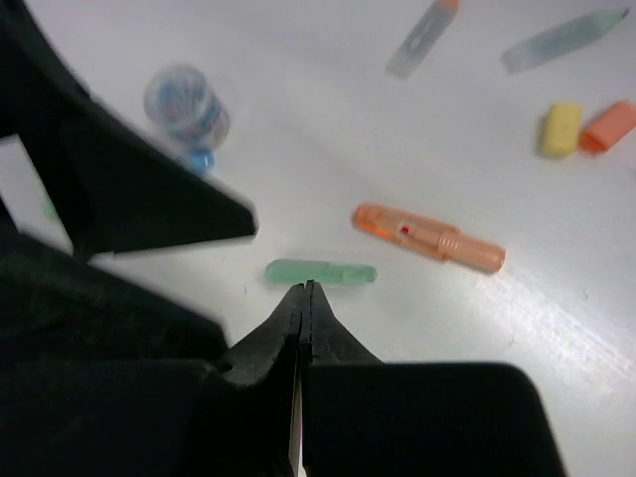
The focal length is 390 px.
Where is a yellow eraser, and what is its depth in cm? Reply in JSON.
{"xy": [561, 128], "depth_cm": 30.2}
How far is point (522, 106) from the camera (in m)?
0.33
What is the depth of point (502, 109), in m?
0.33
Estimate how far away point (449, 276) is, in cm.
30.6
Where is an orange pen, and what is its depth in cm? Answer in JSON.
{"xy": [429, 238], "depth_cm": 30.6}
